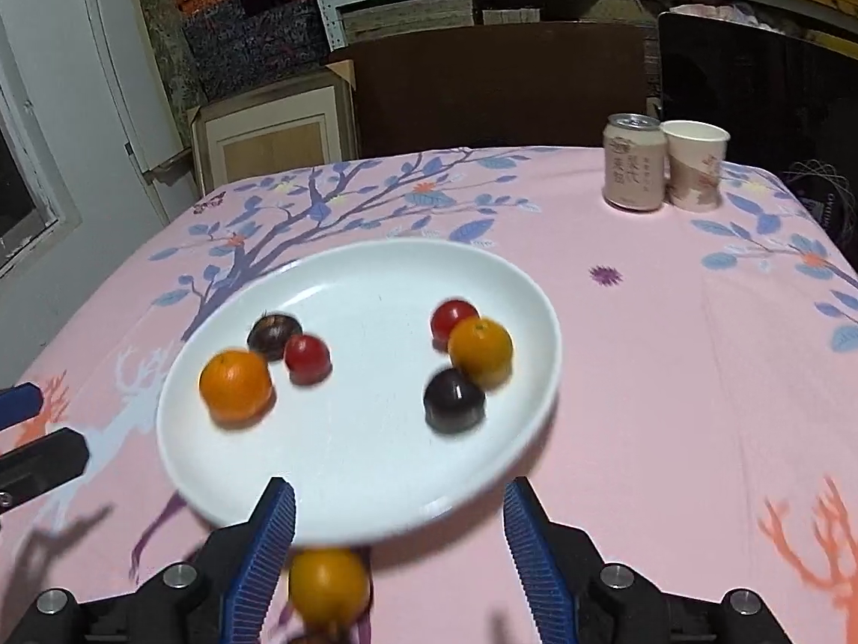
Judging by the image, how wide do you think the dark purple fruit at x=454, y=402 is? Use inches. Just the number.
1.3
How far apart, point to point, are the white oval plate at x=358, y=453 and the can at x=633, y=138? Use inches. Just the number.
14.6
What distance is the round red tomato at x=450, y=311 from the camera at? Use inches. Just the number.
11.3
